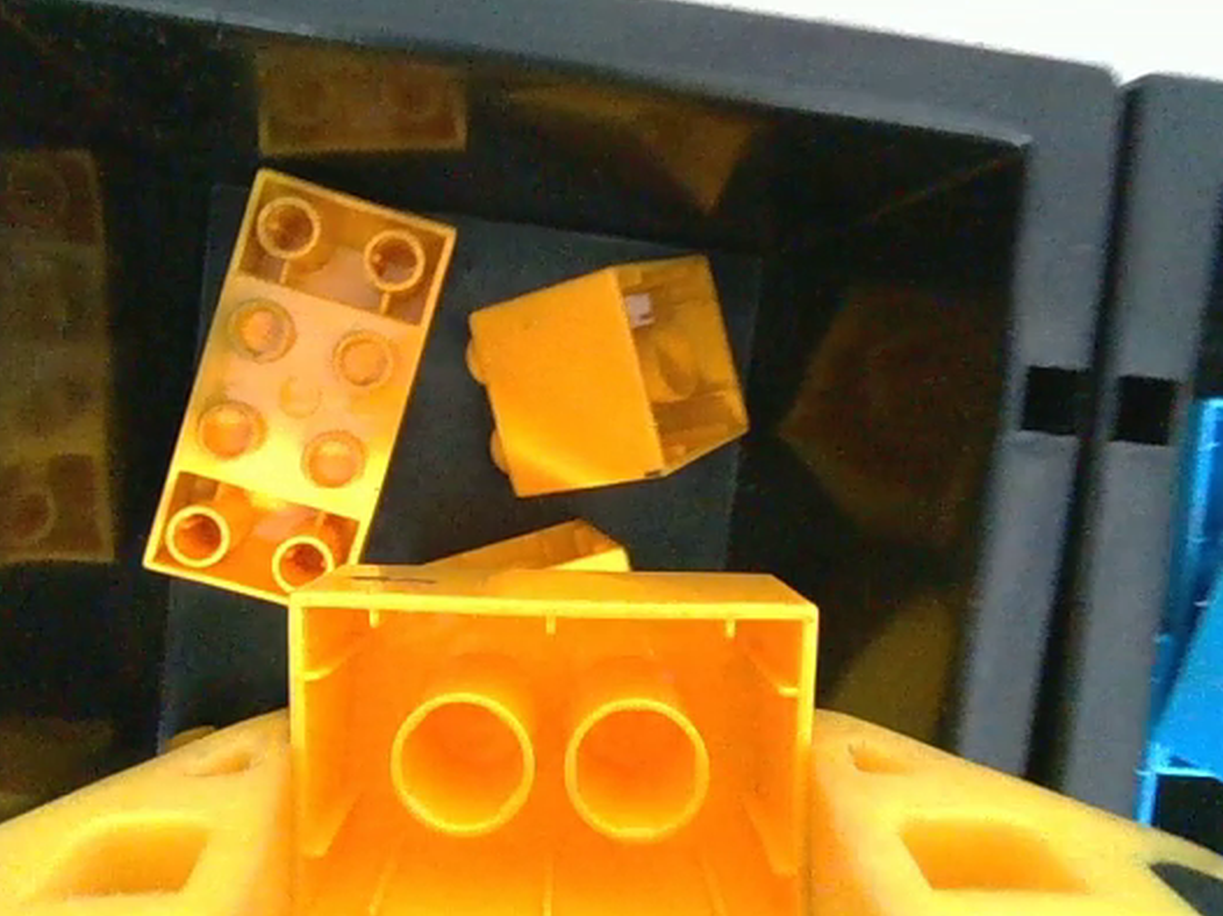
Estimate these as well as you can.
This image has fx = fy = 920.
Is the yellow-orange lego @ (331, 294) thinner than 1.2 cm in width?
no

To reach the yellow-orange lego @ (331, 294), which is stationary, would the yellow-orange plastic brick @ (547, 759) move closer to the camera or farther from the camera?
farther

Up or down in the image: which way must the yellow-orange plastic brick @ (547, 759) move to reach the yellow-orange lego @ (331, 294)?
up

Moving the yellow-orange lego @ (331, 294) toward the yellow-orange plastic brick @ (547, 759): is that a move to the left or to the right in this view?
right

